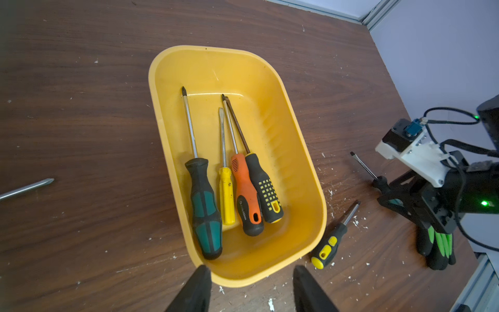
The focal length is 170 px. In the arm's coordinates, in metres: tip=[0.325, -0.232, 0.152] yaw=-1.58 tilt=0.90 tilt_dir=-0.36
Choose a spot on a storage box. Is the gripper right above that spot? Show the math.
Storage box: pixel (283, 129)
Spot straight below the gripper: (210, 253)
Offset right in the picture ≈ 0.088 m
Offset up in the picture ≈ 0.149 m
Picture right, in the arm's axes = (cos(yaw), sin(yaw)) = (cos(-1.58), sin(-1.58)) = (-0.009, -1.000)
Picture up, in the arm's axes = (-sin(yaw), cos(yaw)) = (1.000, -0.009)
Move = offset right × picture right + offset up × picture up = 0.088 × (-0.009, -1.000) + 0.149 × (1.000, -0.009) = (0.148, -0.089) m
Target = tip + move = (0.325, -0.232) + (0.148, -0.089) = (0.473, -0.321) m
Distance to move = √(0.148² + (-0.089)²) = 0.173 m
Lined up (within 0.02 m)? 0.173 ≥ 0.02, so no
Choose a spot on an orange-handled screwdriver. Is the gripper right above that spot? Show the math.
Orange-handled screwdriver: pixel (246, 194)
Spot straight below the gripper: (210, 253)
Offset right in the picture ≈ 0.039 m
Offset up in the picture ≈ 0.061 m
Picture right, in the arm's axes = (cos(yaw), sin(yaw)) = (cos(-1.58), sin(-1.58)) = (-0.009, -1.000)
Picture up, in the arm's axes = (-sin(yaw), cos(yaw)) = (1.000, -0.009)
Move = offset right × picture right + offset up × picture up = 0.039 × (-0.009, -1.000) + 0.061 × (1.000, -0.009) = (0.061, -0.040) m
Target = tip + move = (0.325, -0.232) + (0.061, -0.040) = (0.386, -0.272) m
Distance to move = √(0.061² + (-0.040)²) = 0.073 m
Lined up (within 0.02 m)? 0.073 ≥ 0.02, so no
